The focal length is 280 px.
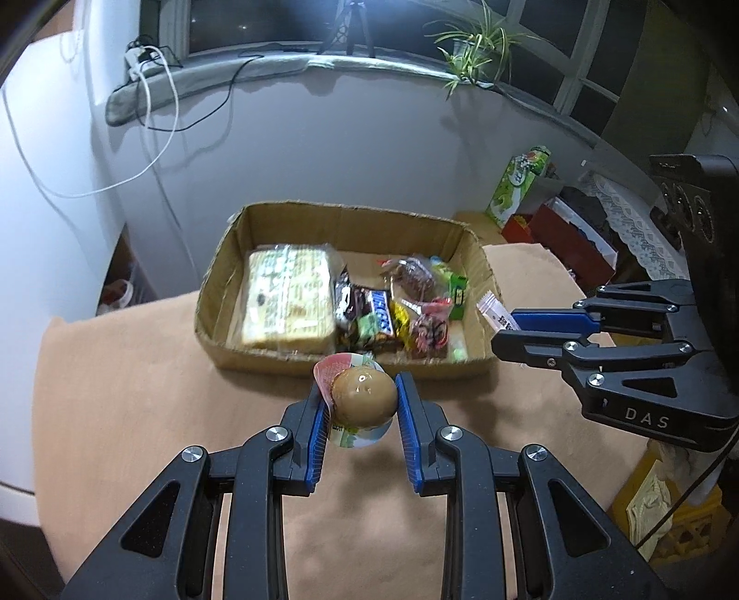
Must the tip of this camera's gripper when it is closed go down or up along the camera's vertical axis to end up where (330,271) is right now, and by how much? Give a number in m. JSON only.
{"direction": "up", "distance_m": 0.069}

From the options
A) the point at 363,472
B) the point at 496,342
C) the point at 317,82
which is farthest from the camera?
the point at 317,82

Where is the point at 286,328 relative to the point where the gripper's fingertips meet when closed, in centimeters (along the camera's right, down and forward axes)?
(-6.2, -1.7, 9.0)

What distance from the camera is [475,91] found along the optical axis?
516mm

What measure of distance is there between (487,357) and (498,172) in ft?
2.650

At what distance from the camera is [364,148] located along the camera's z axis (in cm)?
59.8

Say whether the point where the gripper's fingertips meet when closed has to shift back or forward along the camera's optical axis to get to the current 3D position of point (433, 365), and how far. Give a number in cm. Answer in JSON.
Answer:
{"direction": "forward", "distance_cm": 7.0}

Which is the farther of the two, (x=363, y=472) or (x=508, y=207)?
(x=508, y=207)

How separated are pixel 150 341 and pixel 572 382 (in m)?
0.334

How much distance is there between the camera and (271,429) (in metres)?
0.078

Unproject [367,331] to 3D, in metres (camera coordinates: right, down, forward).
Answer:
(0.003, 0.021, 0.251)

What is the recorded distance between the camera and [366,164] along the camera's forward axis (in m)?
0.636

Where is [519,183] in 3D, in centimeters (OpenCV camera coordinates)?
(48.9, -38.7, 73.5)

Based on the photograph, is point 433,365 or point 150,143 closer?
point 433,365

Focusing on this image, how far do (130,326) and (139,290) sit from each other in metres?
0.522

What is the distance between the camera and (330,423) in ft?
0.348

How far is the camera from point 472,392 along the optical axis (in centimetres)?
25.6

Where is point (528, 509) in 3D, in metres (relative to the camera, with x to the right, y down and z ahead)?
(0.042, 0.052, 0.050)

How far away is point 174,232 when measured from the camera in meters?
0.589

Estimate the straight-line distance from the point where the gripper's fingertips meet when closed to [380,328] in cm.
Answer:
12.2

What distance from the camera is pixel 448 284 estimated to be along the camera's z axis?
0.289m

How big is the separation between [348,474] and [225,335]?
163 millimetres

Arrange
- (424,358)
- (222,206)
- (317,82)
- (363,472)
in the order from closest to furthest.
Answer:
(363,472), (424,358), (317,82), (222,206)

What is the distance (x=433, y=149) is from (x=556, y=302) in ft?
1.688

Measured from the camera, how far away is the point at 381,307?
267mm

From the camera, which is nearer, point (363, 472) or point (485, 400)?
point (363, 472)

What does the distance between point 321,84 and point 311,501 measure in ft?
2.146
